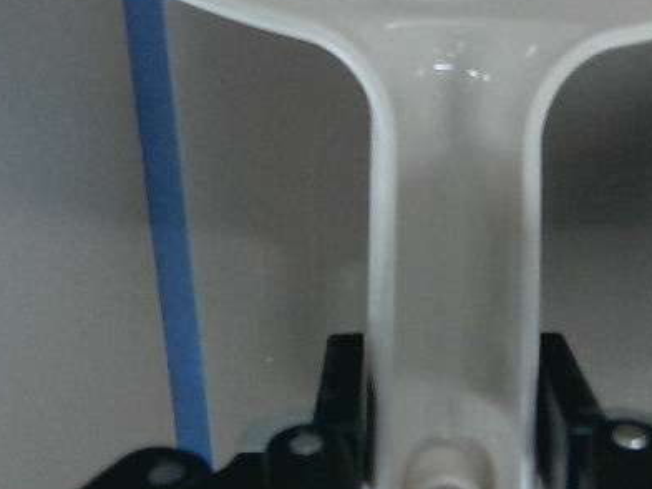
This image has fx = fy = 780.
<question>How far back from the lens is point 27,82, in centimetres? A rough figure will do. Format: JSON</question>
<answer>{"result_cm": 21}</answer>
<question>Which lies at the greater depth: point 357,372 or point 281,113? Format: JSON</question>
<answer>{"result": "point 281,113"}</answer>
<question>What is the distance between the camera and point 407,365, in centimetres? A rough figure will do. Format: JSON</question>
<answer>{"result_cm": 15}</answer>
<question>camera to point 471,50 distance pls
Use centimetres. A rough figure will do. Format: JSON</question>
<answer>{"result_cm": 15}</answer>
